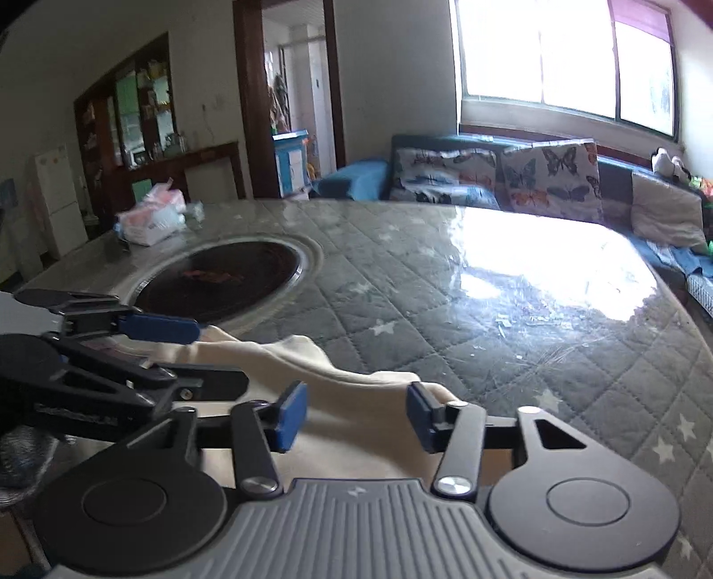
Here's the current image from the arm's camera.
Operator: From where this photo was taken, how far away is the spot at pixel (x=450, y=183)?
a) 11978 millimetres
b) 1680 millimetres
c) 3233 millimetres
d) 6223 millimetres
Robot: b
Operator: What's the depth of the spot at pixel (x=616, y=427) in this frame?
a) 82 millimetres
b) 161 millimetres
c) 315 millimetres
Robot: b
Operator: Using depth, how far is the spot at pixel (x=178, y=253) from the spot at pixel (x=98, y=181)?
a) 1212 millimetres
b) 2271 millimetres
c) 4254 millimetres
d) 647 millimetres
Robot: c
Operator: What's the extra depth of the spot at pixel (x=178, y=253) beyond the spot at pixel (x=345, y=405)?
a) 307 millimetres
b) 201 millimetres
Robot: a
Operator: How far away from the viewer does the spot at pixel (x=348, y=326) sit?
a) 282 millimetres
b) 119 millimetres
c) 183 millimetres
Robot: a
